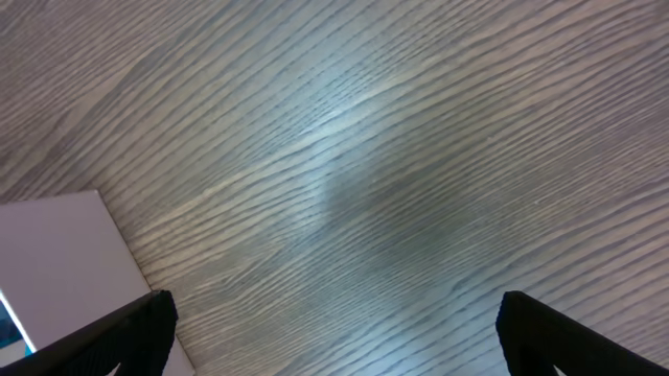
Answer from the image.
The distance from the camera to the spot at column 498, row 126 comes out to 25.5 centimetres.
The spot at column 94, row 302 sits 24.2 centimetres from the camera.
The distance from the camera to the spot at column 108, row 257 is 27.2 centimetres.
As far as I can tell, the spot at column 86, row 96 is 28.5 centimetres from the camera.
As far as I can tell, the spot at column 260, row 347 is 29.6 centimetres from the camera.
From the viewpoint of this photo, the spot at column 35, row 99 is 29.0 centimetres away.
